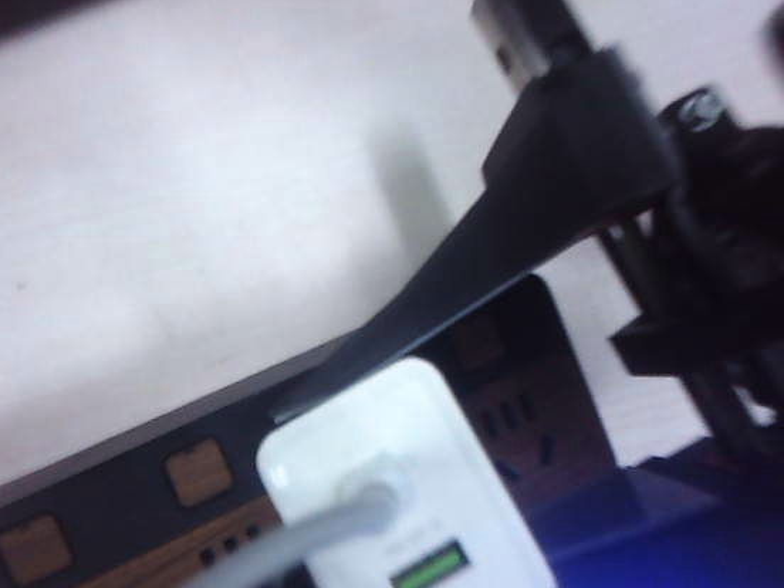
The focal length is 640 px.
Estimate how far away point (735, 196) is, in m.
0.12
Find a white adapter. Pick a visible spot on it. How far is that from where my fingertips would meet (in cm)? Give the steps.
Where the fingertips would meet: at (278, 552), depth ≈ 9.5 cm
White adapter: at (458, 565), depth ≈ 9.6 cm
Ahead = object depth - fingertip depth = 9.6 - 9.5 = 0.1 cm
Right of the fingertips ≈ 2.7 cm
Down from the fingertips ≈ 0.3 cm
Straight-line distance = sqrt(ahead^2 + right^2 + down^2) = sqrt(0.1^2 + 2.7^2 + 0.3^2) = 2.7 cm
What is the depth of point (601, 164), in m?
0.11
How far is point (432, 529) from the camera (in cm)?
9.7
